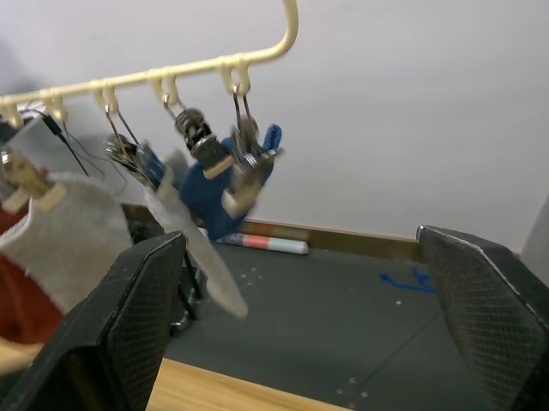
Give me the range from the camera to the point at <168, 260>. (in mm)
87 millimetres
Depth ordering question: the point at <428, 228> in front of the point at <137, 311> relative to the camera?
no
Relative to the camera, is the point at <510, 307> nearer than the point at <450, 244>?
yes
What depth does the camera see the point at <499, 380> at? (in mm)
69 millimetres
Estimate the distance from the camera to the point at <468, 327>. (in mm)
77 millimetres
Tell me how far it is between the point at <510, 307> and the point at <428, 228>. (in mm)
38 millimetres
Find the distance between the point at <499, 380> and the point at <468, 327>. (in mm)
12 millimetres
